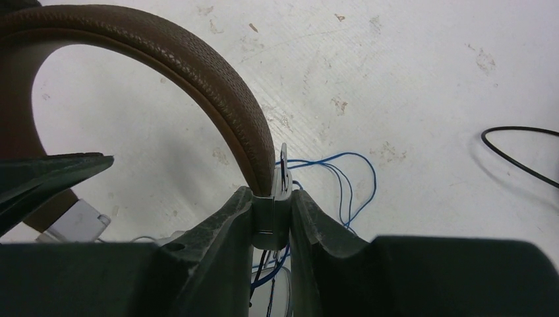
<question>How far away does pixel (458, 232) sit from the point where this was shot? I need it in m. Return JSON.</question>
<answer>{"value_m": 0.291}</answer>
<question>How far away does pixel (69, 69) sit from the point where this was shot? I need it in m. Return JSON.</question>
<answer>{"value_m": 0.303}</answer>
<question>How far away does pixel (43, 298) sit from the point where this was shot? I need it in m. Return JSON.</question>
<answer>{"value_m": 0.030}</answer>
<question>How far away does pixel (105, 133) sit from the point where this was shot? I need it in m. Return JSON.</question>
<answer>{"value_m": 0.299}</answer>
